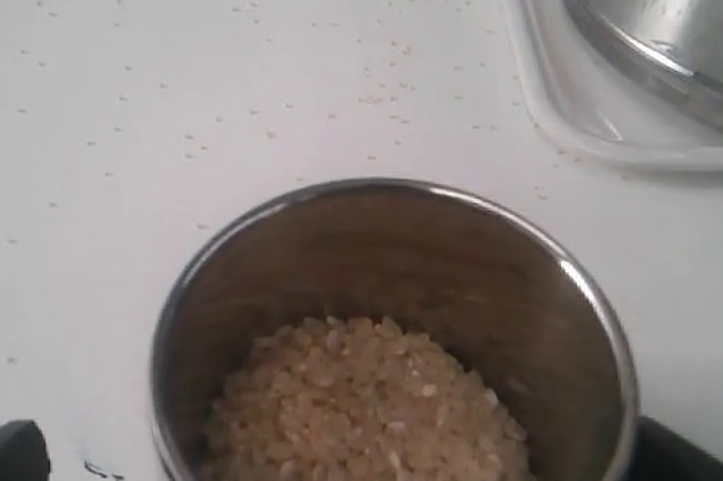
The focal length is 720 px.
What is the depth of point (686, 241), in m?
0.211
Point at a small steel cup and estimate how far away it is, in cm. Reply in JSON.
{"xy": [427, 256], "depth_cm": 13.1}
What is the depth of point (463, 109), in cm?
24.6
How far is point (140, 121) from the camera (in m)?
0.242
